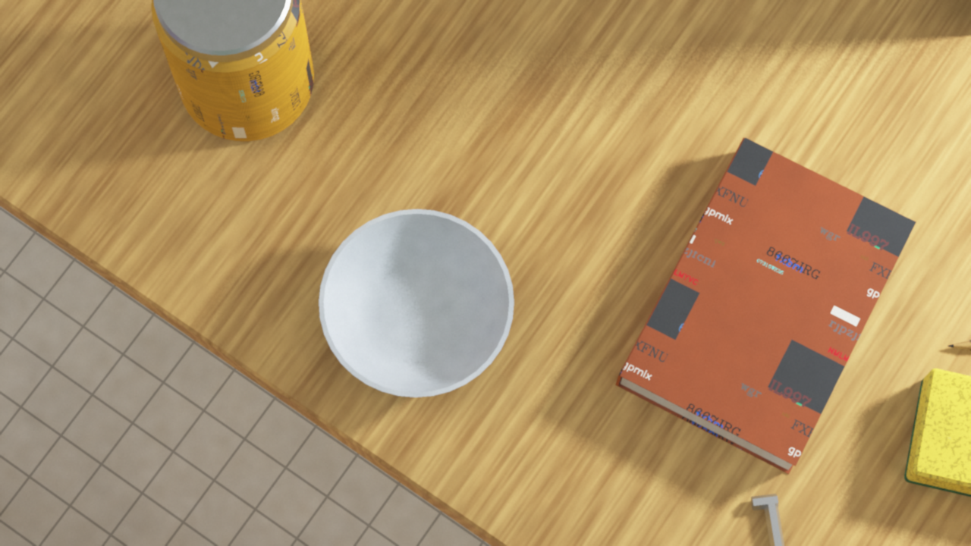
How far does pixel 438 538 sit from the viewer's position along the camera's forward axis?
190.5 cm

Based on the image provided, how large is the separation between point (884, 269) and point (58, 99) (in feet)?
1.79

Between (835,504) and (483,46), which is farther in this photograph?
(483,46)

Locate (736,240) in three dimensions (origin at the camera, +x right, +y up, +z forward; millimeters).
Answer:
(158, 20, 1298)

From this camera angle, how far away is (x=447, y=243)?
1309mm

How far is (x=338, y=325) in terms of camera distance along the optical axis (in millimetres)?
1289

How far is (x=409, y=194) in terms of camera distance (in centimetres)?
133.4

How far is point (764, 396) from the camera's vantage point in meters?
1.27

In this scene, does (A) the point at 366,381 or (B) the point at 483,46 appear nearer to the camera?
(A) the point at 366,381

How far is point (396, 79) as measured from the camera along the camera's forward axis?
1.36m

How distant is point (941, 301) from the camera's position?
131.7 centimetres

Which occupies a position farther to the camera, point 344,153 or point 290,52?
point 344,153

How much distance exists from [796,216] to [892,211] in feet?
0.20

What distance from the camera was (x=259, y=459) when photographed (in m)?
1.92

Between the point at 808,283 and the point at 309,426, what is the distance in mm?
754

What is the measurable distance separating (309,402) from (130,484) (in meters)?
0.67

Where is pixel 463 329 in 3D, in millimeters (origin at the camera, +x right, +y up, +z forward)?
(-14, -36, 1305)

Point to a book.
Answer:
(765,305)
